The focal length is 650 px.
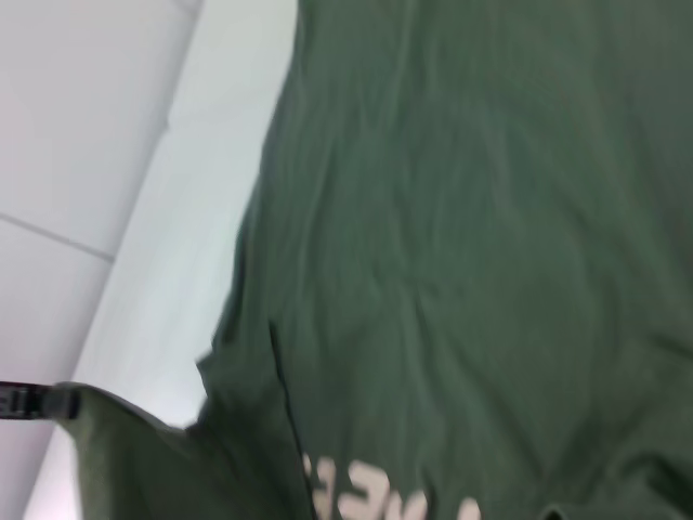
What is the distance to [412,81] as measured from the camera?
533 millimetres

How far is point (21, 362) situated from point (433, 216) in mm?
665

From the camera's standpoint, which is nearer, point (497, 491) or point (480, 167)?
point (497, 491)

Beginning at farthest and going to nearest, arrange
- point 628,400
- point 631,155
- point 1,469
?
point 1,469, point 631,155, point 628,400

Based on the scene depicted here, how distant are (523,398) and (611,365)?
0.167 ft

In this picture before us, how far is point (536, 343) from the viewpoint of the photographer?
13.88 inches

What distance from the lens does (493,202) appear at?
41.5cm

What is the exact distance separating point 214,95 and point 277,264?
0.373 metres

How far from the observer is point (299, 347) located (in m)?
0.517

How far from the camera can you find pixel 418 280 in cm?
44.0

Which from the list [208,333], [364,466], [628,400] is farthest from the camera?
[208,333]

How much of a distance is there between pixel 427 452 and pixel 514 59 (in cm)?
26.6

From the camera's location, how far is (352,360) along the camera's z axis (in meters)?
0.463

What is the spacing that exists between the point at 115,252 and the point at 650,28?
77.0 cm

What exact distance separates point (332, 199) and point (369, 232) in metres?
0.071

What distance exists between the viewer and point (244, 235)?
26.01 inches

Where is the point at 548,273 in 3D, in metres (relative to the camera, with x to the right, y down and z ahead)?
(0.108, 0.006, 0.362)

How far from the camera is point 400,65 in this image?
555mm

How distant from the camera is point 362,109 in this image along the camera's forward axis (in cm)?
57.6

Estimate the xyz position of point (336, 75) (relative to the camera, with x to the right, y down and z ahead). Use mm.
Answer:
(-16, -181, 634)

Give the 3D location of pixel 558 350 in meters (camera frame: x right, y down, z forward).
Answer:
(0.106, 0.045, 0.341)

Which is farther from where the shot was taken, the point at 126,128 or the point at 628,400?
the point at 126,128

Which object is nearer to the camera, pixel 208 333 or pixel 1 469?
pixel 208 333
